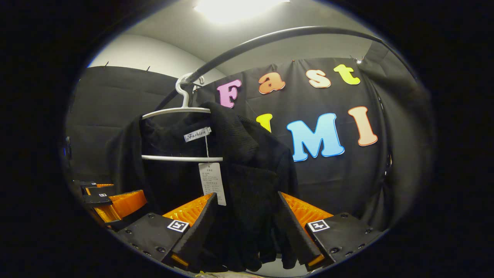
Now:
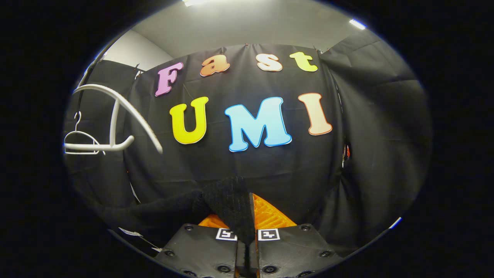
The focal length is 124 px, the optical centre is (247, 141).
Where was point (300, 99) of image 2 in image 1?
[349, 114]
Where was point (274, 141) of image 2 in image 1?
[329, 152]
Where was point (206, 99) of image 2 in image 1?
[270, 115]
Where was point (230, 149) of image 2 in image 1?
[293, 159]
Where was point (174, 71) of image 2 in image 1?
[234, 88]
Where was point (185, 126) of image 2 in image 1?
hidden
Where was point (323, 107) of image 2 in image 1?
[369, 119]
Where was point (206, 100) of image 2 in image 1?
[270, 116]
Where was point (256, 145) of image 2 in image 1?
[315, 156]
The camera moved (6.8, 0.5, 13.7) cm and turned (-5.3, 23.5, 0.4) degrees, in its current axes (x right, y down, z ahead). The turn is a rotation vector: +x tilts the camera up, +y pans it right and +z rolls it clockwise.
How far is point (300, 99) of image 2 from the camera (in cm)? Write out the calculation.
In image 1: (349, 114)
Lens distortion: too large to triangulate
Estimated depth ≈ 68.5 cm
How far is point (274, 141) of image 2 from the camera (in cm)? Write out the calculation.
In image 1: (329, 152)
Lens distortion: too large to triangulate
Estimated depth ≈ 69.3 cm
